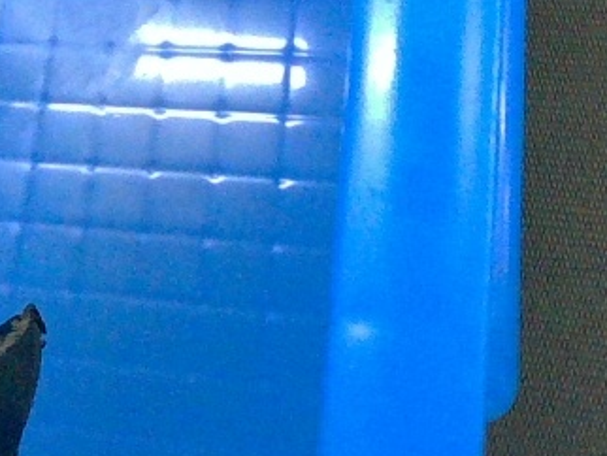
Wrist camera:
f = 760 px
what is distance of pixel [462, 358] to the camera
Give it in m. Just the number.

0.073

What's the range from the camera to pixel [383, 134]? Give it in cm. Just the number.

7.6

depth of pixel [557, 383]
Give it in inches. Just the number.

9.1

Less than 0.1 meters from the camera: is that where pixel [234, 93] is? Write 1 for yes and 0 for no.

0

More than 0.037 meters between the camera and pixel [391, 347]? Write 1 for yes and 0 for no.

1

